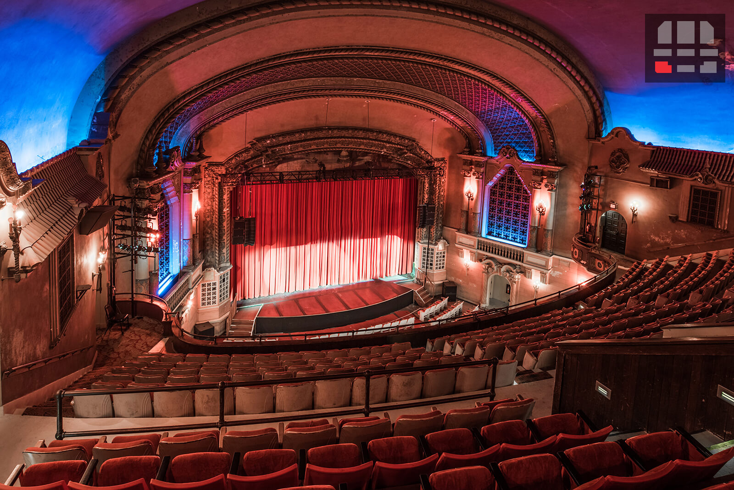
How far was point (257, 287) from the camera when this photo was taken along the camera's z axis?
1994 centimetres

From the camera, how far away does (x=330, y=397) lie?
6.32 metres

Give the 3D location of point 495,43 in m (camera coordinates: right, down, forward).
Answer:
(3.07, -4.81, 14.21)

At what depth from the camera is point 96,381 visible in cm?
826

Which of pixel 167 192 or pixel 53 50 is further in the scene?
pixel 167 192

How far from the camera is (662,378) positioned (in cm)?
522

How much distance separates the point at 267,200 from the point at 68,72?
1029cm

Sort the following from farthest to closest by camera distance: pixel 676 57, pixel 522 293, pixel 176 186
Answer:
pixel 522 293 → pixel 176 186 → pixel 676 57

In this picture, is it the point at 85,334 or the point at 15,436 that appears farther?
the point at 85,334

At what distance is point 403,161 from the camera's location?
20750 millimetres

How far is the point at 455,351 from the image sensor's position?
361 inches

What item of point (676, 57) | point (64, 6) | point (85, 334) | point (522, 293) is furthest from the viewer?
point (522, 293)

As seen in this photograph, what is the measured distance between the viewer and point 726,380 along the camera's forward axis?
4.83m

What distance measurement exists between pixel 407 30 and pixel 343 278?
1053 cm

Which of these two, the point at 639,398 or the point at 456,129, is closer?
the point at 639,398

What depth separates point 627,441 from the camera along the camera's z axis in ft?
14.4

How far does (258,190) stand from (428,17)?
8.62 m

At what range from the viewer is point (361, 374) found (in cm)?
572

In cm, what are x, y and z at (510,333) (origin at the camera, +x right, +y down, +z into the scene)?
(242, 149, 1001)

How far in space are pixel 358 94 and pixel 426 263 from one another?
7.06 m

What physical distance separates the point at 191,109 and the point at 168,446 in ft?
38.3

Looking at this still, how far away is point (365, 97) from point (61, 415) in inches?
554

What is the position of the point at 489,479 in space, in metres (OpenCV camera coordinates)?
(0.80, 1.52, 3.85)
